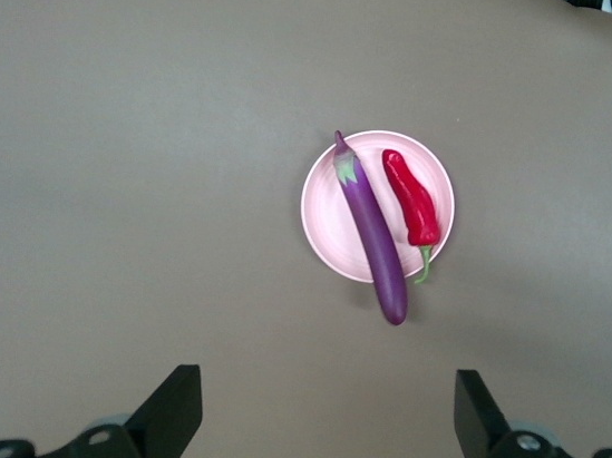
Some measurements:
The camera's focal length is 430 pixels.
Are my finger tips less than 80 centimeters off from the red chili pepper seen at (x=415, y=198)?
A: No B: Yes
Answer: B: Yes
Is the purple eggplant seen at (x=388, y=276) positioned to the left or right of the gripper in this frame?
A: left B: right
Answer: B: right
Does the hand's line of travel pass the pink plate seen at (x=331, y=231) at a distance of 5 centimeters or less?
A: Yes B: No
Answer: A: Yes
